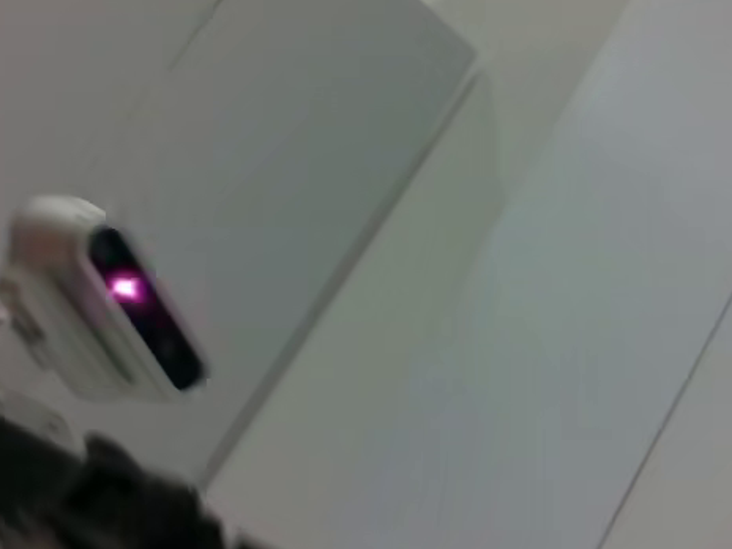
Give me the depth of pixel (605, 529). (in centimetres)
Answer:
Somewhere near 69.0 centimetres.
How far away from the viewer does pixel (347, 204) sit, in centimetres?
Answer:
Its depth is about 143.5 centimetres.
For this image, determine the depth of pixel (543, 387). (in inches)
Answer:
32.9 inches, roughly.
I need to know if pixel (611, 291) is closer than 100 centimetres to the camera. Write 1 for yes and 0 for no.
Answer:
1
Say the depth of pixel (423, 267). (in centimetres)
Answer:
I'd estimate 122.4 centimetres.
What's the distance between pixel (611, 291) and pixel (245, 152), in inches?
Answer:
Just about 27.6 inches.
